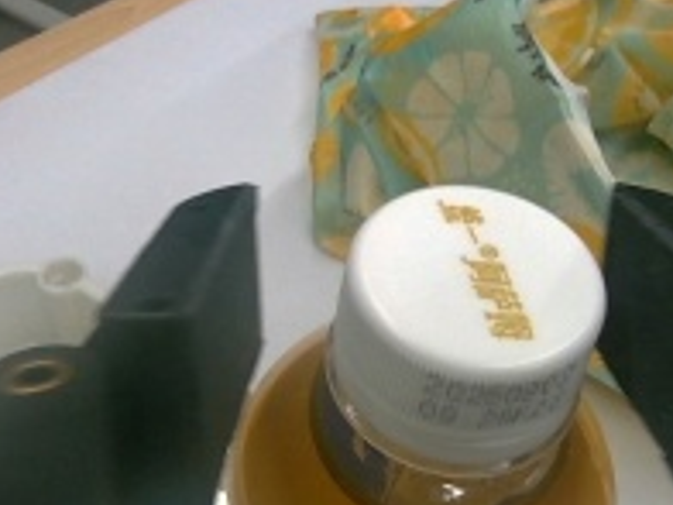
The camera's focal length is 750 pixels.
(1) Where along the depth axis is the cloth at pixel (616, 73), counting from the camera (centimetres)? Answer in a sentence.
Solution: In this image, the depth of the cloth at pixel (616, 73) is roughly 34.2 centimetres.
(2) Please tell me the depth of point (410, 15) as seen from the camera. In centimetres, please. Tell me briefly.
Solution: The distance between the lens and point (410, 15) is 38.8 centimetres.
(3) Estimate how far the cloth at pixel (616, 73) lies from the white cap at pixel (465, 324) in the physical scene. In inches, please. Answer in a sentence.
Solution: In the real scene, the white cap at pixel (465, 324) and the cloth at pixel (616, 73) are separated by 12.0 inches, point to point.
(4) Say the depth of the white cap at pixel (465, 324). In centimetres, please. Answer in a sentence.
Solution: Relative to the camera, the white cap at pixel (465, 324) sits at a depth of 7.6 centimetres.
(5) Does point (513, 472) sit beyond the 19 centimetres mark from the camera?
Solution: nope
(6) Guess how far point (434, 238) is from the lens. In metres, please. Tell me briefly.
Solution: Point (434, 238) appears at a camera distance of 0.086 metres.
